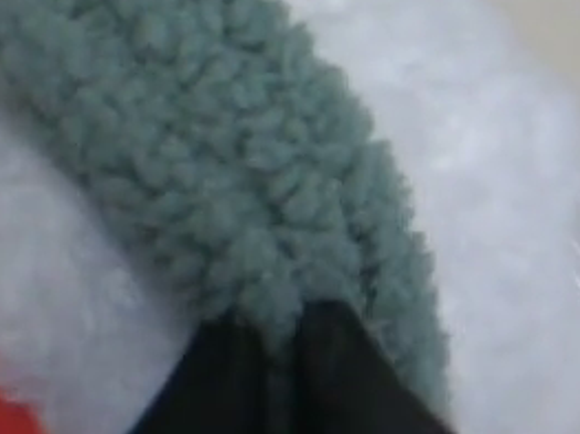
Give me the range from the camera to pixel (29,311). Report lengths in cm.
13.8 centimeters
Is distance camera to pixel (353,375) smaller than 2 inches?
no
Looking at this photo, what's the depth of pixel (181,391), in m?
0.096 meters
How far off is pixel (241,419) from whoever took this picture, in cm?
9.2 centimeters
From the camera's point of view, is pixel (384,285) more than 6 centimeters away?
yes
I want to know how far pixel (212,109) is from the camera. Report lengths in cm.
12.2 centimeters
